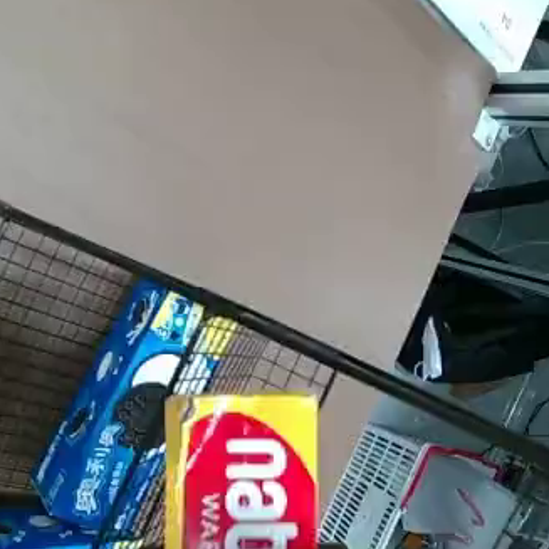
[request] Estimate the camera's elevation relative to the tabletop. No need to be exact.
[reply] 0.44 metres
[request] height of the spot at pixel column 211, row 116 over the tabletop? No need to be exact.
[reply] 0.00 metres
